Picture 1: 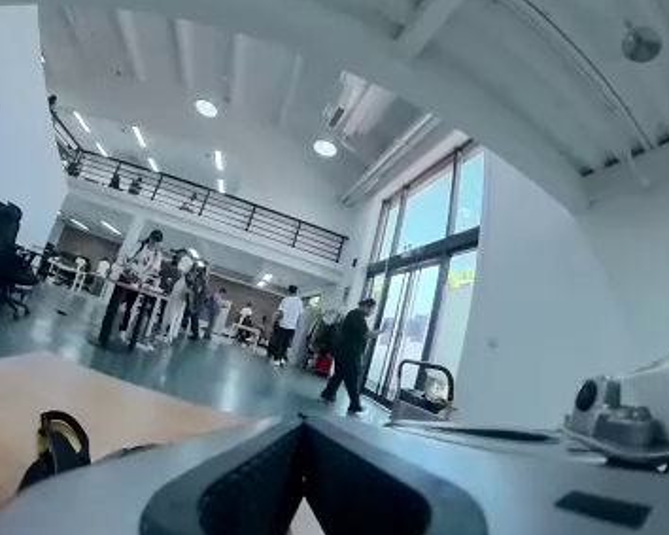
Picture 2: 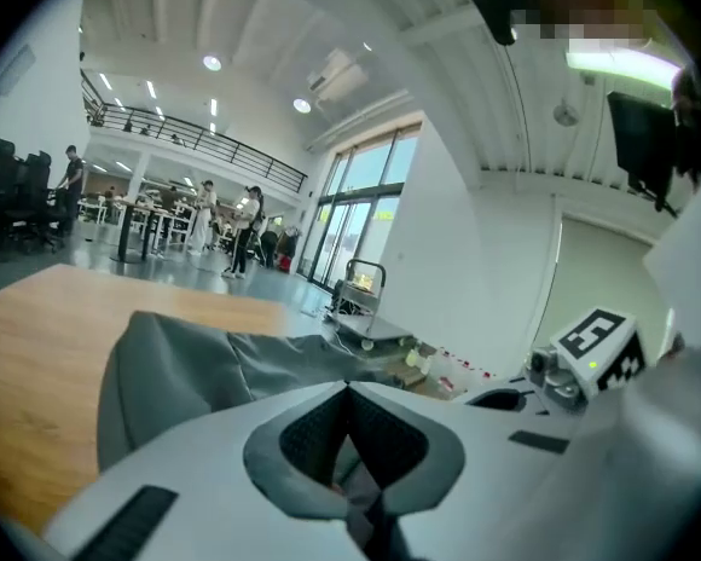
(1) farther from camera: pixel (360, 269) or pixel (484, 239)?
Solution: When pixel (360, 269) and pixel (484, 239) are compared by camera distance, the farther is pixel (360, 269).
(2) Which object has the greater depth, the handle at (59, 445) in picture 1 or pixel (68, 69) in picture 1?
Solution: Ranking the handle at (59, 445) in picture 1 and pixel (68, 69) in picture 1 by depth, the farther comes out as pixel (68, 69) in picture 1.
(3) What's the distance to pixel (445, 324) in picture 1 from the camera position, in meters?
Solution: Pixel (445, 324) in picture 1 appears at a camera distance of 4.12m.
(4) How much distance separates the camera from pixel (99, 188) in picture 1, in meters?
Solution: Pixel (99, 188) in picture 1 lies at roughly 5.24m from the camera.
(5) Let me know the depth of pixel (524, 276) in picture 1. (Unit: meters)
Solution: From the lens, pixel (524, 276) in picture 1 is about 2.73m away.
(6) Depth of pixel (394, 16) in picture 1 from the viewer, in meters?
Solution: The camera depth at pixel (394, 16) in picture 1 is 1.43m.
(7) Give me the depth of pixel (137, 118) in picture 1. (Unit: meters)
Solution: Measured from the camera, pixel (137, 118) in picture 1 is 5.51m away.
